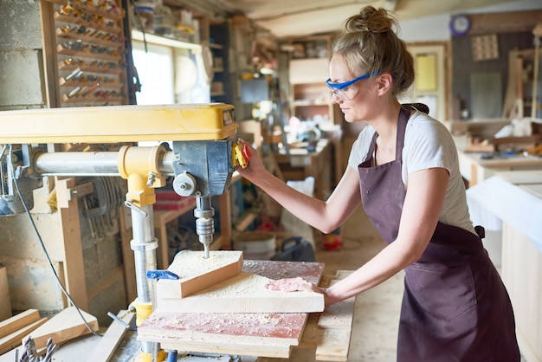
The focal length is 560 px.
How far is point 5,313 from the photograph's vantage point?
83.0 inches

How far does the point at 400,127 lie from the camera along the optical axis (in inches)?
60.3

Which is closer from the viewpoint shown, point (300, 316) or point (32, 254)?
point (300, 316)

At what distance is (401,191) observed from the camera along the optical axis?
1.53m

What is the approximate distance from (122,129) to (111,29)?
4.35ft

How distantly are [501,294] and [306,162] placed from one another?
168 inches

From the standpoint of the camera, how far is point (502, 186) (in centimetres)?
303

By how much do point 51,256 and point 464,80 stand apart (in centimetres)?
754

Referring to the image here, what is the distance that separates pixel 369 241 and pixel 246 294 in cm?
444

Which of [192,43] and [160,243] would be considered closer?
[160,243]

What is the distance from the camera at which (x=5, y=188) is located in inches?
57.5

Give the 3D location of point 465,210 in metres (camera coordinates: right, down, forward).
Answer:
(0.55, 0.08, 1.57)

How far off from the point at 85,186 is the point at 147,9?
124 cm

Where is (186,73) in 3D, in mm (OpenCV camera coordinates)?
(-637, -814, 4191)

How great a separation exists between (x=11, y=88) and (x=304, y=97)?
6408mm

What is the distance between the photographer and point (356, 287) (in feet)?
4.44

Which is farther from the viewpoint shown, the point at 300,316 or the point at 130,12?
the point at 130,12

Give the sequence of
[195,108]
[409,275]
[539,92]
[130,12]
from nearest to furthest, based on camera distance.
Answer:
[195,108], [409,275], [130,12], [539,92]

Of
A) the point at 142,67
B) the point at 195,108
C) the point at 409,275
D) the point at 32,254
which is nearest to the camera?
the point at 195,108

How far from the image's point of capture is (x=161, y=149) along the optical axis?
4.50 feet

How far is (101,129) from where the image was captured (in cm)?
134

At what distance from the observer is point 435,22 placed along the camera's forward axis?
8445 mm

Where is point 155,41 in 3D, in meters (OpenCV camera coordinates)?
(-0.75, -0.91, 3.61)
